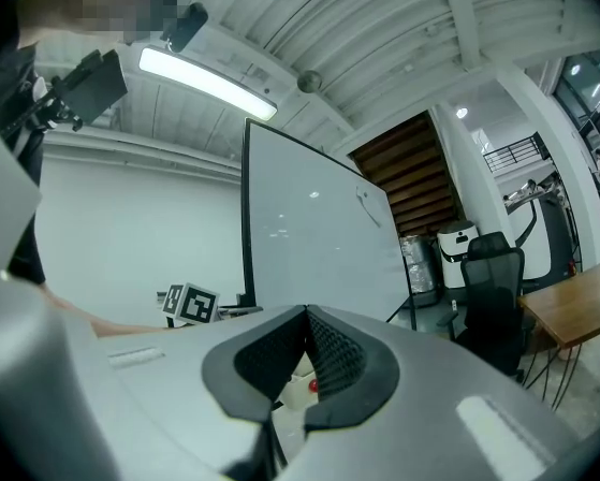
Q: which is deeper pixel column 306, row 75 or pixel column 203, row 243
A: pixel column 203, row 243
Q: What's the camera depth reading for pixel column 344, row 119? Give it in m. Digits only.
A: 1.49
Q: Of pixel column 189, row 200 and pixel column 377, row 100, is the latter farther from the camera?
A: no
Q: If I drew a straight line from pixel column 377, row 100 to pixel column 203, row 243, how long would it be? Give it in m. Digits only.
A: 2.69
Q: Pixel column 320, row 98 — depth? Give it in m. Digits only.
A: 1.21
